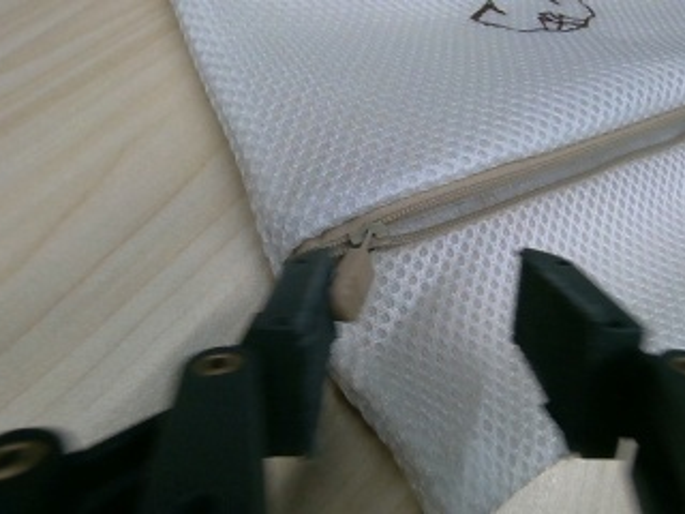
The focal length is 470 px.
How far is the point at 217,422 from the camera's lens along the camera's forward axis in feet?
0.186

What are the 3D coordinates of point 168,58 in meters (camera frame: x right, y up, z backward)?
(-0.056, 0.064, -0.156)

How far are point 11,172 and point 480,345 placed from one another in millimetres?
129

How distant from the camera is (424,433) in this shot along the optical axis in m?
0.090

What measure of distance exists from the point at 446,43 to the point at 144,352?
5.58 inches

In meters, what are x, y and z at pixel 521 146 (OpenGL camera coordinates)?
(0.049, 0.030, -0.124)

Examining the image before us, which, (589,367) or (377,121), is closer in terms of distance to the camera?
(589,367)

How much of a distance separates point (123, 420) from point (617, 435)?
0.098 meters

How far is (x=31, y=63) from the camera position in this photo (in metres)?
0.150

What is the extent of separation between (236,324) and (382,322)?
0.133ft

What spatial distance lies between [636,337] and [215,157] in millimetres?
119

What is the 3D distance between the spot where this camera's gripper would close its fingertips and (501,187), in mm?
34

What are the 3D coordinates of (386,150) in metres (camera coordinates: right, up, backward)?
(0.012, 0.028, -0.123)

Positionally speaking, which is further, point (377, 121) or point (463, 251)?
point (377, 121)

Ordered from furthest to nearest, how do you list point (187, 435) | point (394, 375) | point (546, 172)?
point (546, 172)
point (394, 375)
point (187, 435)

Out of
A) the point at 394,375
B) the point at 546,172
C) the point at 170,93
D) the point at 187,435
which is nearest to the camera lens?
the point at 187,435

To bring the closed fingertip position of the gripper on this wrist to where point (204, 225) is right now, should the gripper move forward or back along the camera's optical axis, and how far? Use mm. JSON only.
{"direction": "forward", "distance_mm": 18}

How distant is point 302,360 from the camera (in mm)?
70

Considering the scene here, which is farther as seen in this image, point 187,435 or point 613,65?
point 613,65

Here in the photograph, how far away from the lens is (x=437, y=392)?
0.093 meters

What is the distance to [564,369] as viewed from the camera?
0.072m

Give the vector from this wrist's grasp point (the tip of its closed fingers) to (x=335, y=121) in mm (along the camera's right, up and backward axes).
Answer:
(-22, 45, -18)

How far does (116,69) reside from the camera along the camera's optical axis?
152 millimetres

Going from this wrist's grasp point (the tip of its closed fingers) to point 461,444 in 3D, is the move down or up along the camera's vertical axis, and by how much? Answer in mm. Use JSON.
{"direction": "down", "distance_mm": 29}

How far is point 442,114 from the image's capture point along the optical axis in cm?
13.2

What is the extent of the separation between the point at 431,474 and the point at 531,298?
0.128ft

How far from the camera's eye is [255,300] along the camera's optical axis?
12.2cm
